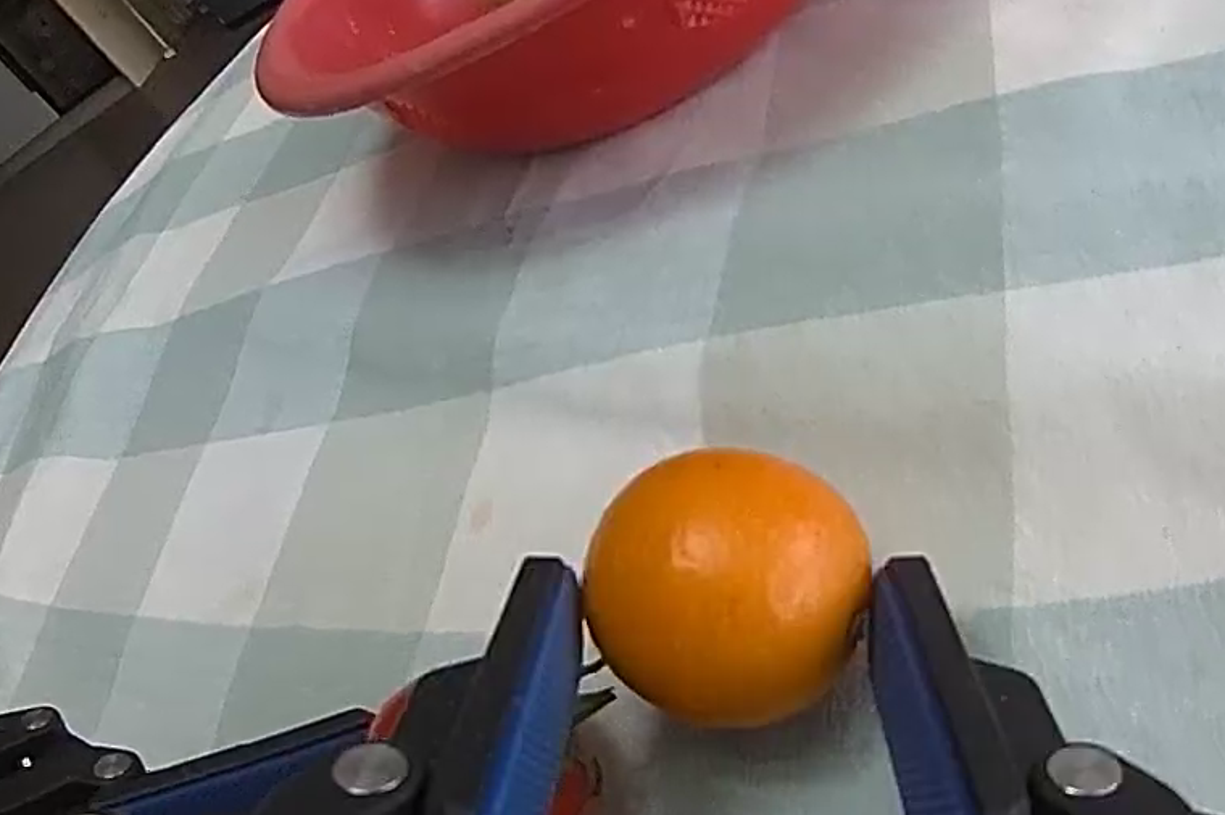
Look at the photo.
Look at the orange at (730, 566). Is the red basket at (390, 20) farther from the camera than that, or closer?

Farther.

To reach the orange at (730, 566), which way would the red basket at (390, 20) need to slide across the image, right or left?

Right.

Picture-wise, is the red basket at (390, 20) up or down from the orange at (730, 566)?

Up.

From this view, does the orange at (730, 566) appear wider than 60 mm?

No.

